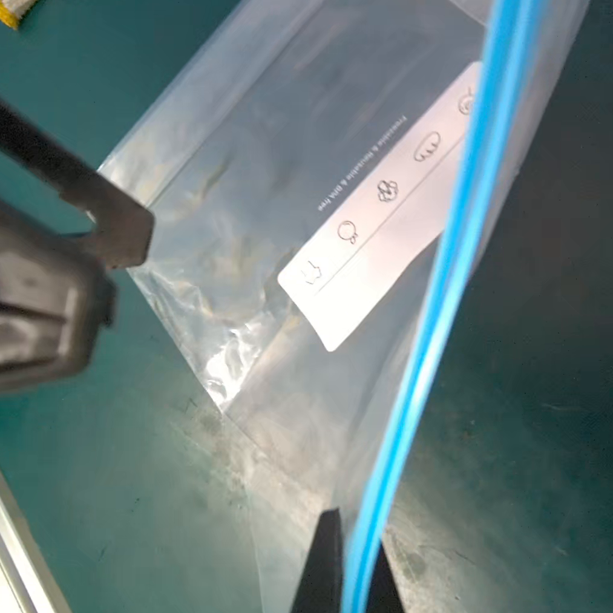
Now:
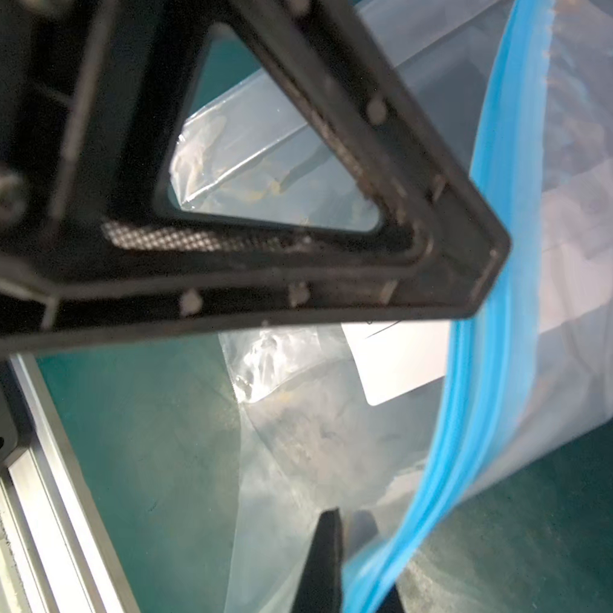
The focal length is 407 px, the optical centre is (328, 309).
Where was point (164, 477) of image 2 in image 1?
[111, 524]
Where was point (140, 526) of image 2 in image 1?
[92, 576]
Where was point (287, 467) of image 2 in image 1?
[225, 497]
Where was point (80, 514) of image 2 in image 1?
[32, 572]
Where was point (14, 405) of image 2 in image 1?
out of view
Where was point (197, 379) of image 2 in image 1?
[135, 422]
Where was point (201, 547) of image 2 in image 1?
[151, 588]
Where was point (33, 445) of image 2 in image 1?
out of view
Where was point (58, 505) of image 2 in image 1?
[9, 567]
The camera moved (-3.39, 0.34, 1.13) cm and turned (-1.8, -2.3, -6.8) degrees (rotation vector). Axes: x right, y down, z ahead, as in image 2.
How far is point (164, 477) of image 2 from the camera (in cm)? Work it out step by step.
Same point in image 1: (111, 524)
Lens distortion: small, but non-square pixels can throw off triangulation
Estimated depth ≈ 22.7 cm
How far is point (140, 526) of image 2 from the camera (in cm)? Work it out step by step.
Same point in image 1: (92, 576)
Lens distortion: small, but non-square pixels can throw off triangulation
Estimated depth ≈ 22.8 cm
